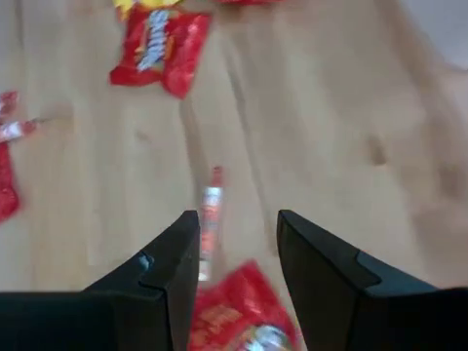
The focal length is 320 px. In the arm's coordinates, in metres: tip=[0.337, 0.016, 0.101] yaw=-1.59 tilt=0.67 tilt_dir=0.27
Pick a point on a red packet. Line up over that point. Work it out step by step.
Red packet: pixel (237, 317)
Going straight down, the gripper lands at: (267, 246)
Gap right in the picture ≈ -0.020 m
Gap up in the picture ≈ -0.042 m
Picture right, in the arm's axes = (cos(yaw), sin(yaw)) = (cos(-1.59), sin(-1.59)) = (-0.019, -1.000)
Picture up, in the arm's axes = (-sin(yaw), cos(yaw)) = (1.000, -0.019)
Move = gap right × picture right + gap up × picture up = -0.020 × (-0.019, -1.000) + (-0.042) × (1.000, -0.019) = (-0.042, 0.021) m
New position = tip + move = (0.337, 0.016) + (-0.042, 0.021) = (0.295, 0.037) m
Distance to move = √((-0.042)² + 0.021²) = 0.047 m
Lined up to begin with (within 0.02 m)? 0.047 ≥ 0.02, so no
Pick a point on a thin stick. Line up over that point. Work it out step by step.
Thin stick: pixel (210, 219)
Going straight down, the gripper lands at: (267, 246)
Gap right in the picture ≈ -0.038 m
Gap up in the picture ≈ 0.019 m
Picture right, in the arm's axes = (cos(yaw), sin(yaw)) = (cos(-1.59), sin(-1.59)) = (-0.019, -1.000)
Picture up, in the arm's axes = (-sin(yaw), cos(yaw)) = (1.000, -0.019)
Move = gap right × picture right + gap up × picture up = -0.038 × (-0.019, -1.000) + 0.019 × (1.000, -0.019) = (0.020, 0.038) m
New position = tip + move = (0.337, 0.016) + (0.020, 0.038) = (0.357, 0.054) m
Distance to move = √(0.020² + 0.038²) = 0.043 m
Lined up to begin with (within 0.02 m)? 0.043 ≥ 0.02, so no
